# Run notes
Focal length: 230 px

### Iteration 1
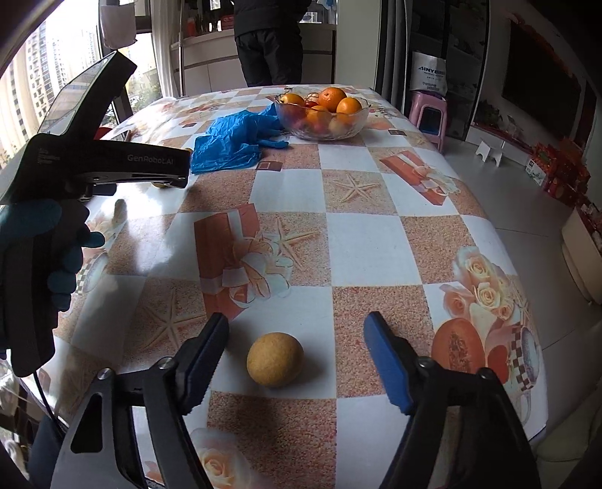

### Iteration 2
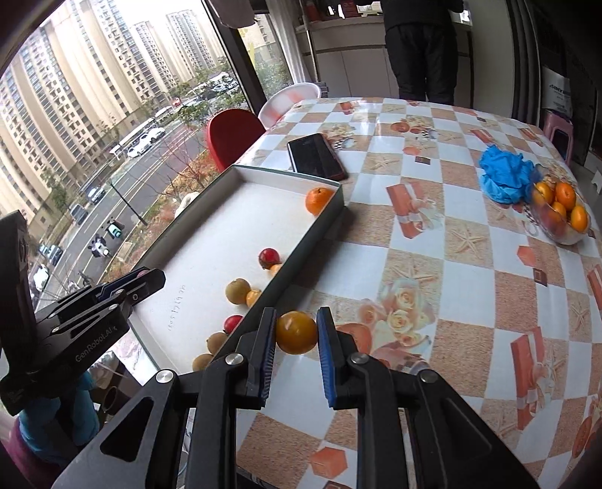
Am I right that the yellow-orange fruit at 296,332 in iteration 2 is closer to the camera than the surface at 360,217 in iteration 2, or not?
yep

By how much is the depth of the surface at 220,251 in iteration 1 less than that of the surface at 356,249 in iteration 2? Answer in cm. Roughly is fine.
9

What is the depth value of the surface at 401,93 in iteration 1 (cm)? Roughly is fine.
112

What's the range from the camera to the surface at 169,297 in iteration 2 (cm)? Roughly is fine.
27

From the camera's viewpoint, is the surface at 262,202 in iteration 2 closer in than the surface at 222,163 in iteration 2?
yep

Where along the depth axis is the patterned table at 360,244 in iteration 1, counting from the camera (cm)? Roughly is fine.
16

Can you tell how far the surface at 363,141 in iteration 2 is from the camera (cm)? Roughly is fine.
37

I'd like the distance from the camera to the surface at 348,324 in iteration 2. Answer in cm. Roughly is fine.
20

